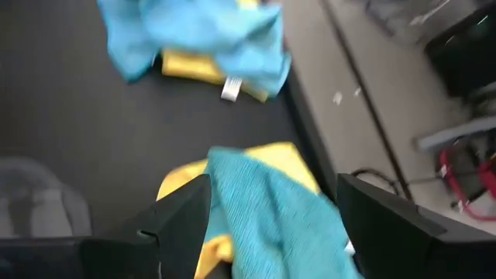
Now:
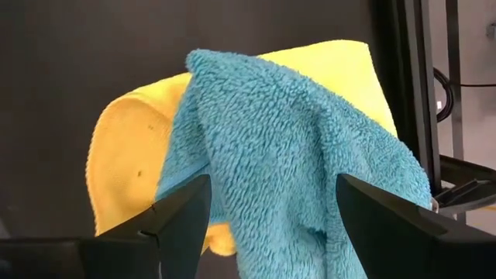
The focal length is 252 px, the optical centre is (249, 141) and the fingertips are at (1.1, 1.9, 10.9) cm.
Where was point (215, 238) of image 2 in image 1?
[220, 245]
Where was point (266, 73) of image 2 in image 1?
[243, 156]
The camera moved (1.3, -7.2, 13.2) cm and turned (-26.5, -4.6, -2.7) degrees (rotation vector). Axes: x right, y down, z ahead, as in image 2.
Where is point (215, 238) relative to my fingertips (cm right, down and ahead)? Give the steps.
In image 1: (220, 245)
Lens distortion: small
Without the rotation = (220, 245) rotated by (26.5, 4.6, 2.7) degrees = (240, 122)
Shift in y = 122 - 238 = -116 px
Pixels from centre = 122 - 141 = -19 px
Depth = (focal length * move down - pixels from centre * move ahead) / shift = (252 * (-7.2) - (-19) * 13.2) / (-116) = (-1814.4 - (-250.8)) / (-116) = -1563.6 / (-116) = 13.5 cm
Right of the camera = (x - centre x) * depth / focal length = (215 - 249) * 13.5 / 252 = -1.8 cm
Down from the camera = (y - centre y) * depth / focal length = (238 - 141) * 13.5 / 252 = 5.2 cm
From the fingertips = (right, down, depth) - fingertips = (-1.8, 5.2, 13.5) - (1.1, 1.9, 10.9) = (-2.9, 3.3, 2.6) cm
Between the fingers? no
